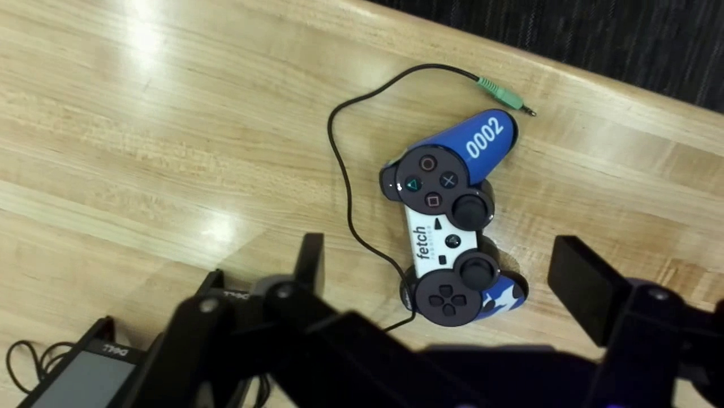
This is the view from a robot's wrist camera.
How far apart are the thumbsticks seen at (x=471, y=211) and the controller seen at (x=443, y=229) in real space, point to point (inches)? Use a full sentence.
Going straight from the thumbsticks seen at (x=471, y=211) to the controller seen at (x=443, y=229) covers 1.0 inches.
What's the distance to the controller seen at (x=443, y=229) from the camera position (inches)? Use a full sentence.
Measured from the camera, the controller seen at (x=443, y=229) is 11.0 inches away.
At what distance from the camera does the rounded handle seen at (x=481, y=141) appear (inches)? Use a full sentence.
In camera coordinates, the rounded handle seen at (x=481, y=141) has a depth of 10.4 inches.
